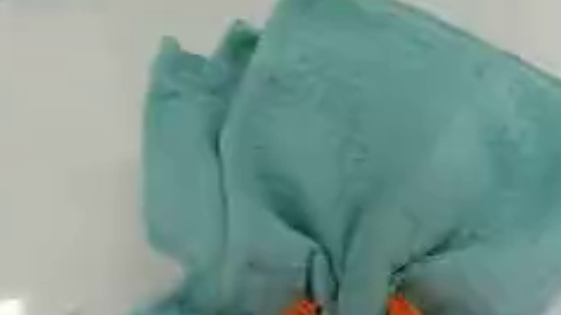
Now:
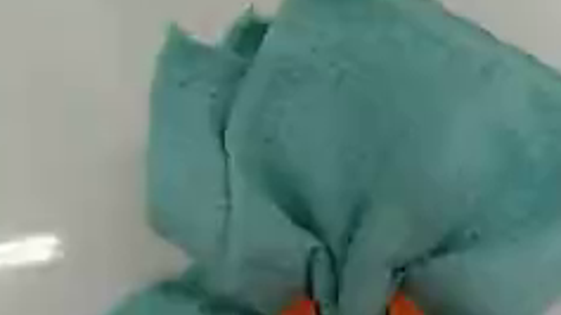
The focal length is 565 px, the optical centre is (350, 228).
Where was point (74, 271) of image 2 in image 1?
out of view
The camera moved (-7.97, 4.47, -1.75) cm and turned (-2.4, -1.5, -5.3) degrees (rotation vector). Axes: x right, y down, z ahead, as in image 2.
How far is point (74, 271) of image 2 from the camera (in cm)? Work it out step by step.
In image 1: out of view, so can't triangulate
Depth by eye: about 22.1 cm
